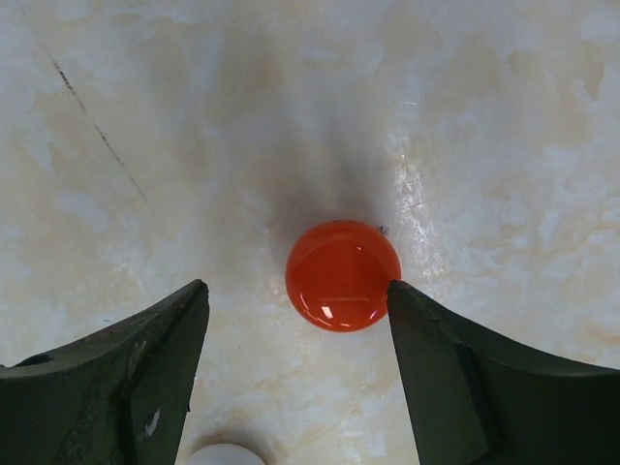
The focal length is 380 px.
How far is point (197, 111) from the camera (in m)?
0.158
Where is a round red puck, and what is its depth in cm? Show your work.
Location: (342, 274)
Edges: (319, 327), (363, 222)
Apparent span = √((363 − 319)² + (327 − 222)²) = 114 px
Actual span ≈ 4.8 cm
Distance from the camera = focal length × actual span / apparent span = 380 × 4.8 / 114 = 16.0 cm
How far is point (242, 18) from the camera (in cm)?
14.7
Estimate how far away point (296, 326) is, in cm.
18.4
